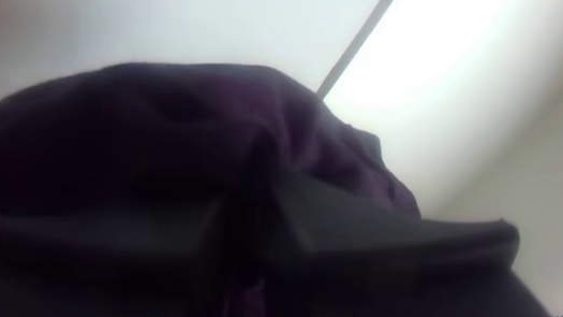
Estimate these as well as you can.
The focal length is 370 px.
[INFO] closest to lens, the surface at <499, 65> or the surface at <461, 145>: The surface at <499, 65>
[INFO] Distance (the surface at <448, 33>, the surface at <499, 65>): 23.6 cm
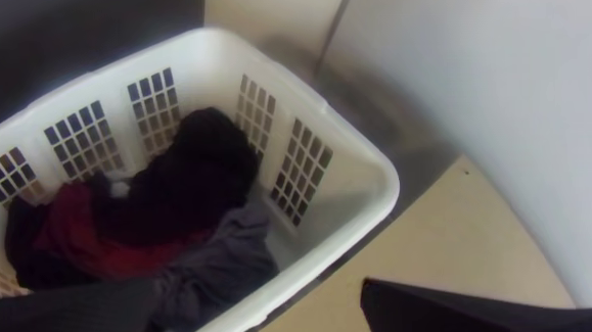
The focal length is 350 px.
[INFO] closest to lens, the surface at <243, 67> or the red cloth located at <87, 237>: The red cloth located at <87, 237>
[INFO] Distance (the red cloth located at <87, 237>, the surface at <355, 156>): 38.5 cm
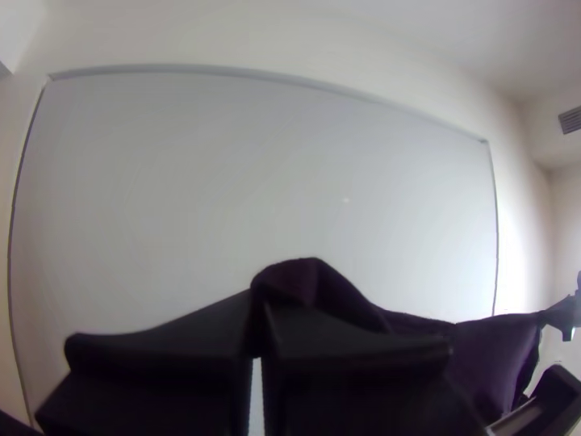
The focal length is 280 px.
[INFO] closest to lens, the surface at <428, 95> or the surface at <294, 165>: The surface at <294, 165>
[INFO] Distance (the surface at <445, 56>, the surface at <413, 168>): 73.3 cm
